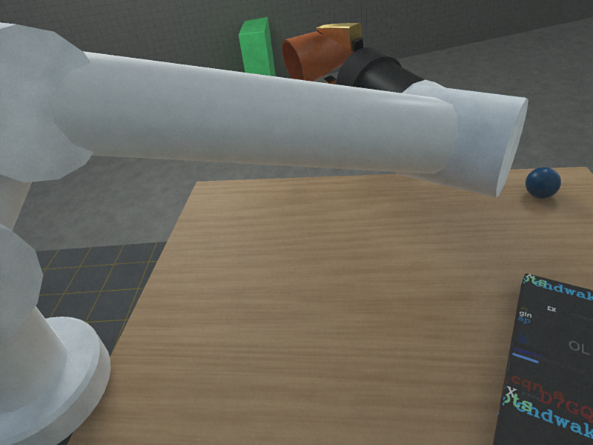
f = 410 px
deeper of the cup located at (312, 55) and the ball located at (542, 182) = the cup
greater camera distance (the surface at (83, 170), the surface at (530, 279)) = the surface at (83, 170)
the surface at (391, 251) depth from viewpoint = 49.8 centimeters
